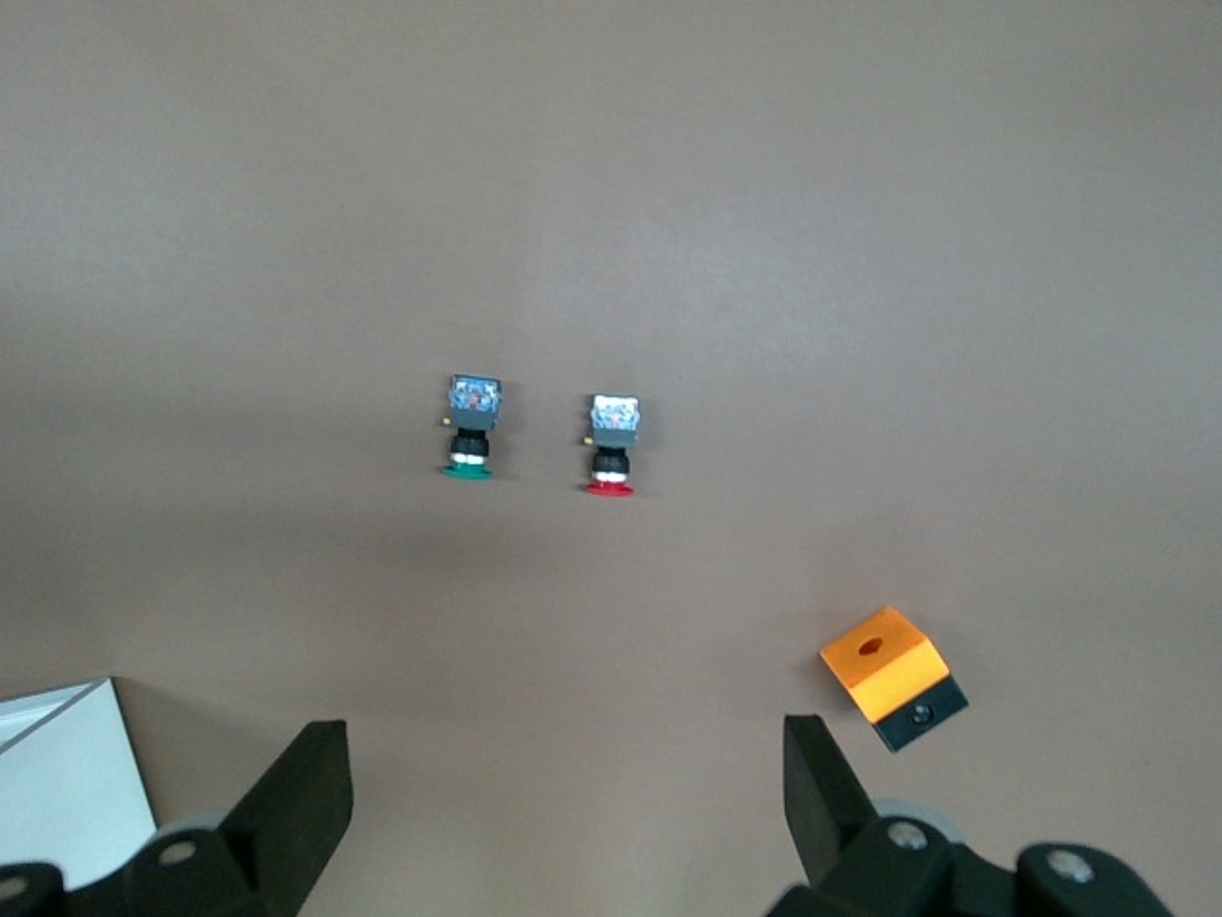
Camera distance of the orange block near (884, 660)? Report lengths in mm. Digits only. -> 562
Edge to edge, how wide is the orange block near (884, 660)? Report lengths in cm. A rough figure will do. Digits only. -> 7
